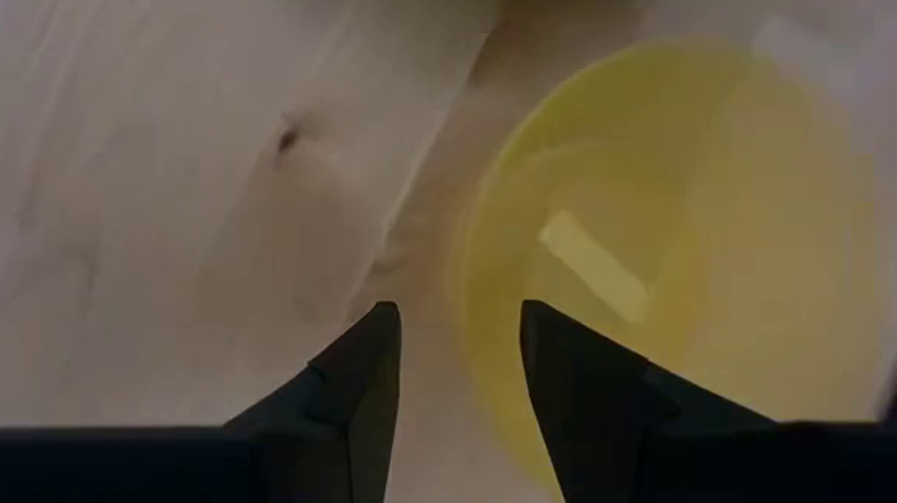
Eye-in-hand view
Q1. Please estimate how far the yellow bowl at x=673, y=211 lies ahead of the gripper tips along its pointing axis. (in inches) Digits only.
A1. 2.6

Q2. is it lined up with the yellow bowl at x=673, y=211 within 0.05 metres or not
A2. No.

